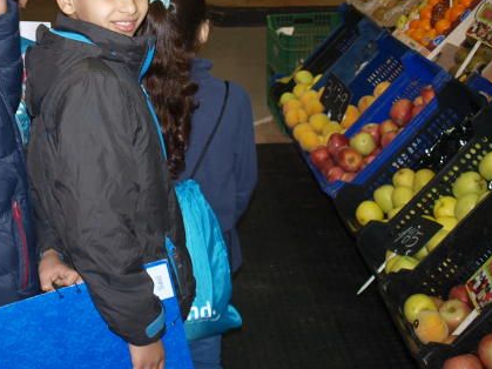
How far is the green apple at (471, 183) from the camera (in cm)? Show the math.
Opposite edges: (452, 185), (485, 185)
Actual span ≈ 11.1 cm
Span in the image = 485 − 452 = 33 px
Focal length ≈ 870 px
Distance from the camera = focal length × actual span / span in the image = 870 × 11.1 / 33 = 292.6 cm
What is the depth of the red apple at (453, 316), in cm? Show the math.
Opposite edges: (471, 307), (449, 332)
Actual span ≈ 9.6 cm
Span in the image = √((471 − 449)² + (332 − 307)²) = 33 px
Distance from the camera = focal length × actual span / span in the image = 870 × 9.6 / 33 = 253.1 cm
